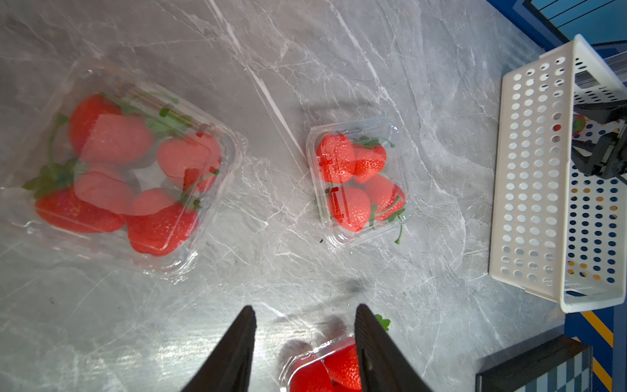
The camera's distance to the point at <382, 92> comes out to 0.259 meters.
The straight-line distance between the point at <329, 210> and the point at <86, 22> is 0.214 meters.
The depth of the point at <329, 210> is 0.190 meters.
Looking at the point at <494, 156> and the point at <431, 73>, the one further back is the point at <494, 156>.
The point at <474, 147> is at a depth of 0.332 meters.
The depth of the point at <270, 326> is 0.202 meters.
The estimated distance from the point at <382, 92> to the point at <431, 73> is 0.094 meters.
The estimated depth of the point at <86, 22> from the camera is 0.150 meters.
